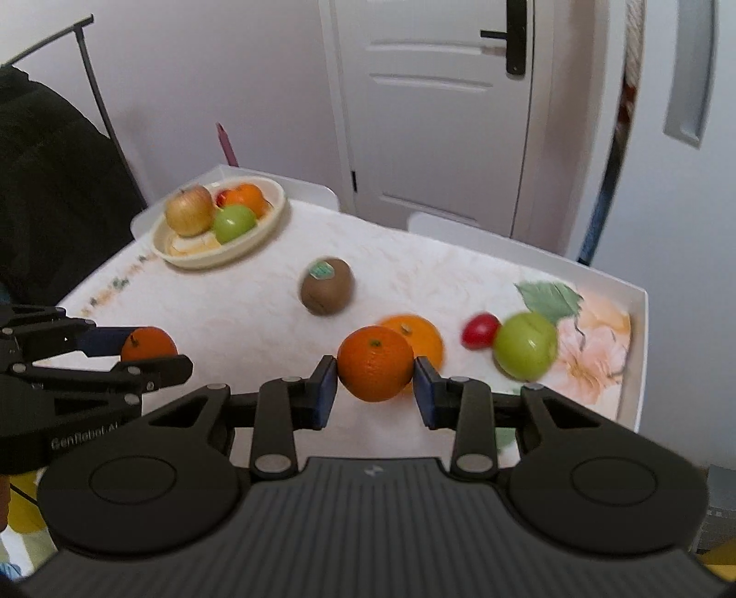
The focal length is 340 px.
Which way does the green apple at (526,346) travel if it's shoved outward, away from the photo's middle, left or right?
right
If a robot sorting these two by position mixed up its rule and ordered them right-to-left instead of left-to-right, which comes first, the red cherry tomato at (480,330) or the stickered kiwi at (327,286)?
the red cherry tomato
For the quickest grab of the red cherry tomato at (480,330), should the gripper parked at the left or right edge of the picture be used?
right
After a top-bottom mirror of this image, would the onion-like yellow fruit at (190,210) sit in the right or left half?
left
